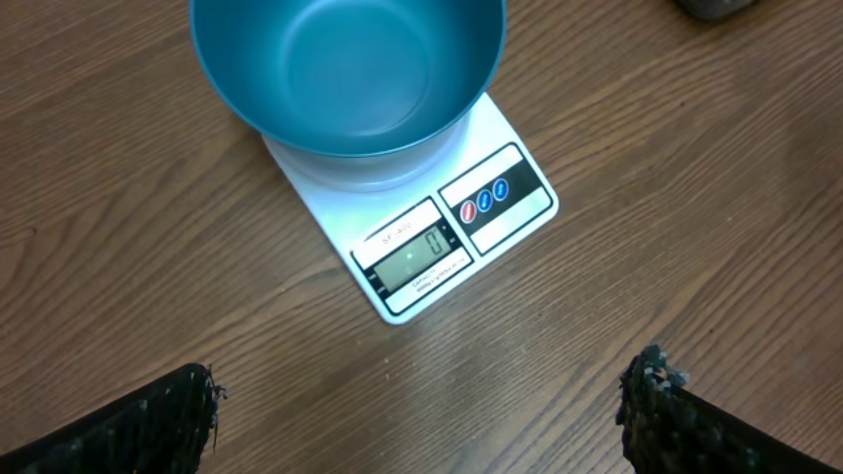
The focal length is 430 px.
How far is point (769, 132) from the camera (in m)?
0.348
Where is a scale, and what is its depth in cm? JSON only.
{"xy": [423, 210], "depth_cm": 29.4}
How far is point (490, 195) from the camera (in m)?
0.302
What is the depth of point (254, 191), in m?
0.309
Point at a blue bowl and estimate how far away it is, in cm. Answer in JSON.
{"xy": [349, 74], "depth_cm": 28.3}
